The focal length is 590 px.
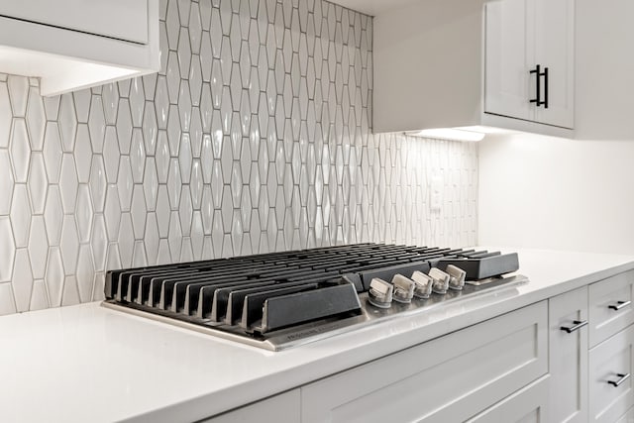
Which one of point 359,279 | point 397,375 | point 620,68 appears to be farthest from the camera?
point 620,68

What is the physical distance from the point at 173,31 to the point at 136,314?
2.48ft

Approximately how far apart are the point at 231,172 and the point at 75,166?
1.50 ft

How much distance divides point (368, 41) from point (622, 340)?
1426 mm

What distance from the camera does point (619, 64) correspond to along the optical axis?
233 cm

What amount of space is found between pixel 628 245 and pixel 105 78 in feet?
6.72

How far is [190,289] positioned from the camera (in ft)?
3.69

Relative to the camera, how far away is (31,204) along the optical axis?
1.27 meters

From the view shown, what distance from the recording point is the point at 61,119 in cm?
132

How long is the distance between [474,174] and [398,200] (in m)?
0.61

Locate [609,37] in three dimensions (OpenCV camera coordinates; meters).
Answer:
(1.17, -0.70, 2.36)

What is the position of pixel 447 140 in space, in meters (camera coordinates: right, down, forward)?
(0.56, -0.30, 2.53)

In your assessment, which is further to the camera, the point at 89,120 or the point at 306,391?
the point at 89,120

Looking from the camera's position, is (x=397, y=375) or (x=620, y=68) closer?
(x=397, y=375)

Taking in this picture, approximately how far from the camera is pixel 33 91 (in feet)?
4.17

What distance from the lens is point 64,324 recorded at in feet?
3.74

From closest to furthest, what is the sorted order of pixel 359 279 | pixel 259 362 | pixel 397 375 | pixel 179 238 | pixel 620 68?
1. pixel 259 362
2. pixel 397 375
3. pixel 359 279
4. pixel 179 238
5. pixel 620 68

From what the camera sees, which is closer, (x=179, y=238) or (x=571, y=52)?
(x=179, y=238)

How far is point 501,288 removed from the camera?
4.87ft

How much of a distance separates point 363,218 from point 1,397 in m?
1.53

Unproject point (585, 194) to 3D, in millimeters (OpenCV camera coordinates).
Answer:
(1098, -69, 2416)

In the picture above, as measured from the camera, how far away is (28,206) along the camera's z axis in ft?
4.16

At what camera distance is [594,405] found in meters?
1.92
